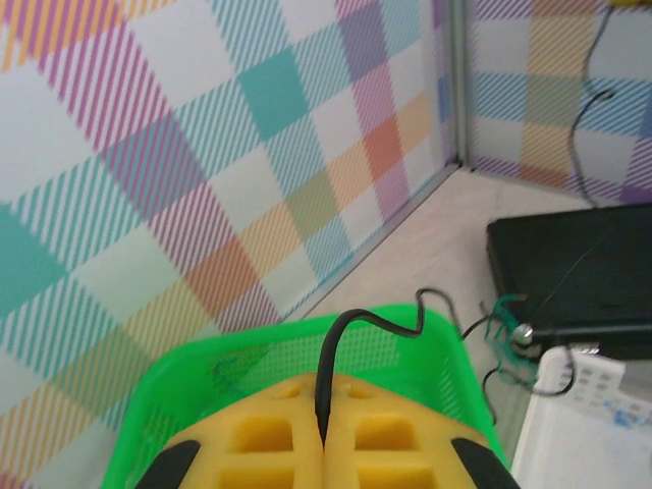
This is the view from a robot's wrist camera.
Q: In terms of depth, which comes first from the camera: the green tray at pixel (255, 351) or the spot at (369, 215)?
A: green tray at pixel (255, 351)
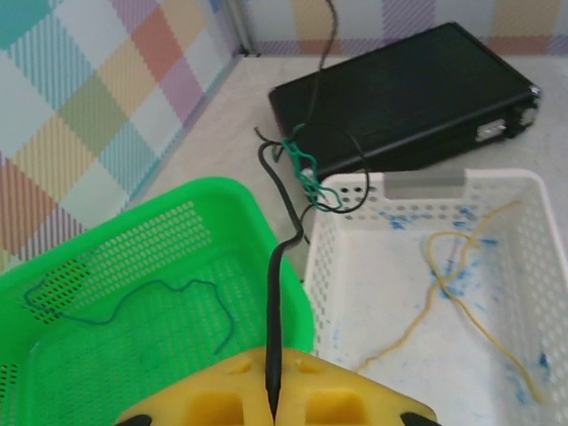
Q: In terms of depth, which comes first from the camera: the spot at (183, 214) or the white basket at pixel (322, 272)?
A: white basket at pixel (322, 272)
